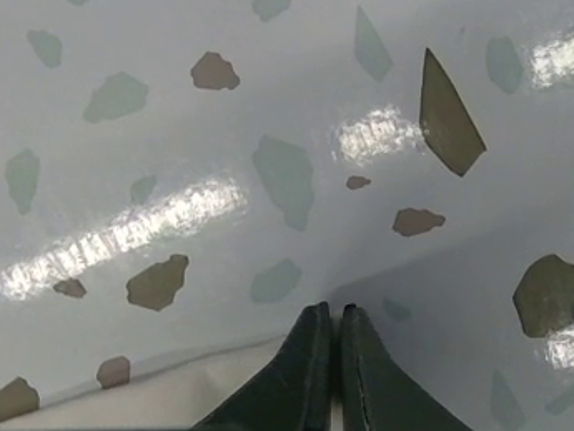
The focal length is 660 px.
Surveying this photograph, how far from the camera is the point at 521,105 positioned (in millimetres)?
135

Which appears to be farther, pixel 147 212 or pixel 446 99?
pixel 147 212

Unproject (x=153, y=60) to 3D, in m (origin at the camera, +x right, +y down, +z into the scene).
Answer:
(-0.030, -0.035, 0.154)

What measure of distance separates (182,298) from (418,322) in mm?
57

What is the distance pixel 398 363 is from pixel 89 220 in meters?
0.082

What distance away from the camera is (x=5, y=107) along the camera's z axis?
0.165 m

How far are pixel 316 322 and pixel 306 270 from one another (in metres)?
0.023

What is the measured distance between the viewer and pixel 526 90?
0.135m

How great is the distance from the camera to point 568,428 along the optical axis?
143mm

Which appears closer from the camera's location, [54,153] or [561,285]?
[561,285]

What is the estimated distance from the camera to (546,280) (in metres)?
0.139

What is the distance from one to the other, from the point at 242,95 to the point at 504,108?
0.190ft

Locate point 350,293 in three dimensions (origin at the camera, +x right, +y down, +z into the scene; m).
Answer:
(0.015, 0.018, 0.151)

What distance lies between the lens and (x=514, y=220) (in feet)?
0.456

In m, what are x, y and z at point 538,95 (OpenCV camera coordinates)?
(0.053, -0.025, 0.134)

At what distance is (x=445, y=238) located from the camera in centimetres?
14.3

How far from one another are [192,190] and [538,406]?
95 mm

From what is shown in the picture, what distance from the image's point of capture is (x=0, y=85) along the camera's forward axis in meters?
0.165

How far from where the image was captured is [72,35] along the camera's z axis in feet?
0.519
